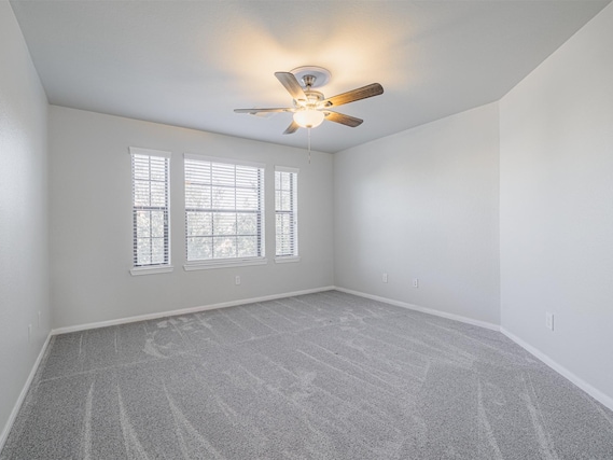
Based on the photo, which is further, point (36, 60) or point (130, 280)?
point (130, 280)

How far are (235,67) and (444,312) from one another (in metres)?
3.72

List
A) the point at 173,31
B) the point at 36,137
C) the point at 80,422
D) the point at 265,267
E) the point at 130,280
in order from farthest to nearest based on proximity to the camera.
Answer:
1. the point at 265,267
2. the point at 130,280
3. the point at 36,137
4. the point at 173,31
5. the point at 80,422

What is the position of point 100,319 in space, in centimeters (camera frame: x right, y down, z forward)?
(-246, 107, 372)

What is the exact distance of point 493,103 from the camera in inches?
145

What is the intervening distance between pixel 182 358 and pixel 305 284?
2.97 meters

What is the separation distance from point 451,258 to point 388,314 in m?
1.09

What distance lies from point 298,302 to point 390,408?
295 centimetres

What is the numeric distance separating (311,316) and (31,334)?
2.86 meters

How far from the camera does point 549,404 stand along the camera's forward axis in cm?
217

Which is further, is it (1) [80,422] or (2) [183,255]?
(2) [183,255]

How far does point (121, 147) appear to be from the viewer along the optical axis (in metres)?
3.87

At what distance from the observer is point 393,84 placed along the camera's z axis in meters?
3.14

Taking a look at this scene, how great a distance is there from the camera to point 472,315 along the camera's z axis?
3893 mm

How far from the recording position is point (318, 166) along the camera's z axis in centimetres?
580

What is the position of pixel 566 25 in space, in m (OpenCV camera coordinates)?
(1.82, -1.44, 2.32)

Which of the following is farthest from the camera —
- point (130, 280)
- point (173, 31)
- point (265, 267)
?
point (265, 267)

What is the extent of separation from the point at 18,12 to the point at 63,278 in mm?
2627

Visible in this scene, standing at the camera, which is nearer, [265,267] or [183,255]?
[183,255]

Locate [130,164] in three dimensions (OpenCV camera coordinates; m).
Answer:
(-2.22, -0.83, 3.94)

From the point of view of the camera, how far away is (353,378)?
8.16 ft

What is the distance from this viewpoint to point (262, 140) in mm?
5015

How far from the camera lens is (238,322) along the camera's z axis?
390cm
